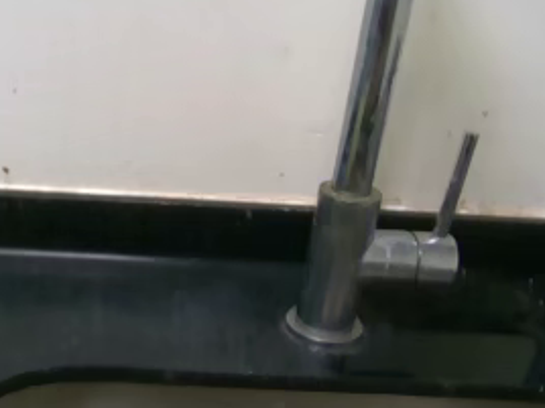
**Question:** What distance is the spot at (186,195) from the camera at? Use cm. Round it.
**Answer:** 46 centimetres

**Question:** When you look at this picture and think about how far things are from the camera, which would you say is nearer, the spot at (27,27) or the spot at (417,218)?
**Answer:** the spot at (27,27)

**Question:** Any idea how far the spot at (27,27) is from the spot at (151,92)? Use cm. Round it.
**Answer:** 9 centimetres

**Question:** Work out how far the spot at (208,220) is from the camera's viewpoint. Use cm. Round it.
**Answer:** 45 centimetres

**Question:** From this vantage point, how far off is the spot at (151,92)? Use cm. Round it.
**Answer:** 44 centimetres

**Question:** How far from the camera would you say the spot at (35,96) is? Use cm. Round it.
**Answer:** 43 centimetres

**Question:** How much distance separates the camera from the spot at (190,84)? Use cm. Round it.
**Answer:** 44 centimetres

